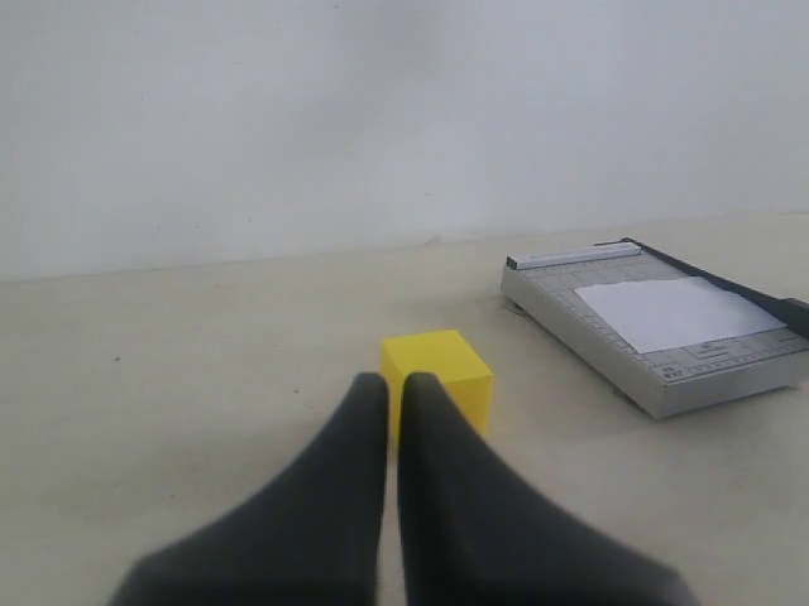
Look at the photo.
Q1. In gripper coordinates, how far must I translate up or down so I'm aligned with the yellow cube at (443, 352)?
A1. Move 0.131 m down.

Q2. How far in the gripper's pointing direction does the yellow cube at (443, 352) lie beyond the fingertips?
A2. The yellow cube at (443, 352): 0.278 m.

